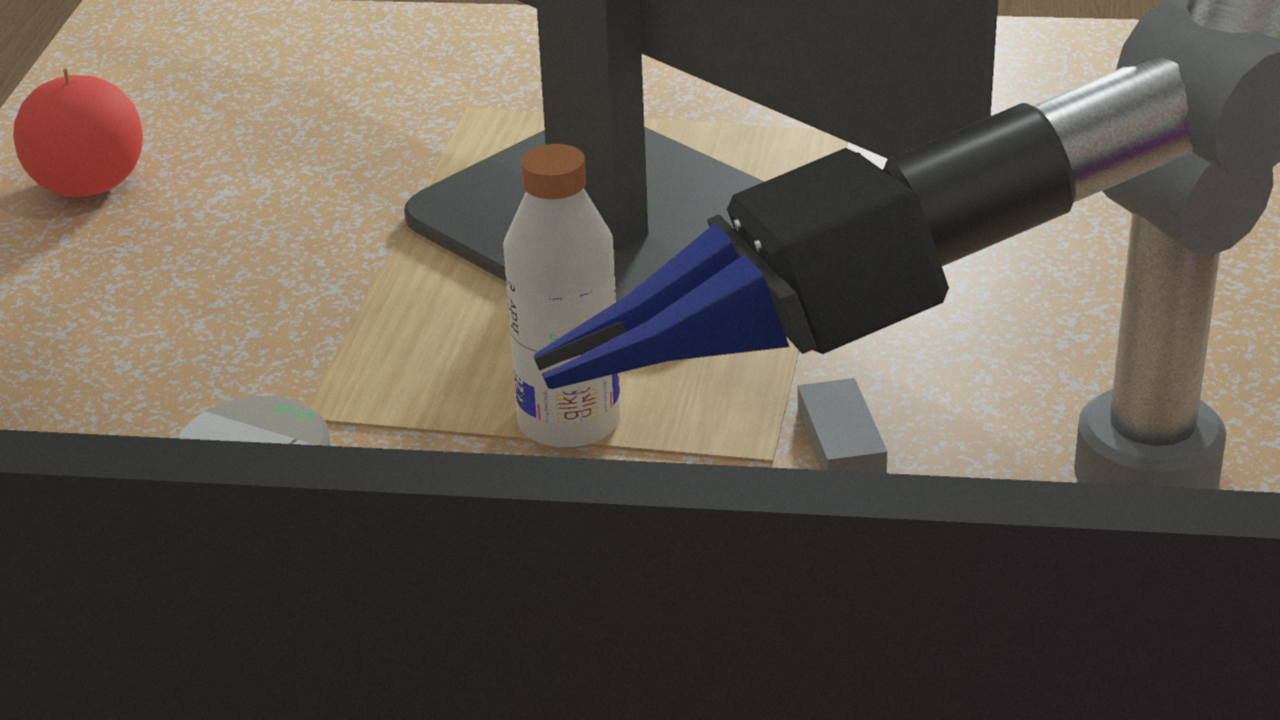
Query: Depth to the block located at (841, 427), please. I need it in meters. Use a full sentence.
Result: Judging by eye, the block located at (841, 427) is 1.085 m from the camera.
Query: Say the depth of the monitor located at (742, 48). I need it in meters. Use a full sentence.
Result: The monitor located at (742, 48) has a depth from the camera of 1.124 m.
Query: Give me the range from the camera to point (69, 128). I need it in meters. Tell me briefly.
Result: The camera is separated from point (69, 128) by 1.281 m.
Query: Depth check: which is nearer the camera, point (1244, 296) or point (564, 193)? Use a full sentence.
Result: Between point (1244, 296) and point (564, 193), the one closer to the camera is point (564, 193).
Query: how far away is the bottle located at (558, 296) from the camera in this shot
I need it in meters. Use a full sentence.
Result: The bottle located at (558, 296) appears at a camera distance of 1.050 m.
Query: Depth check: which is nearer the camera, point (915, 337) or point (764, 653)? Use a full sentence.
Result: Looking at point (915, 337) and point (764, 653), what sits nearer the lens is point (764, 653).
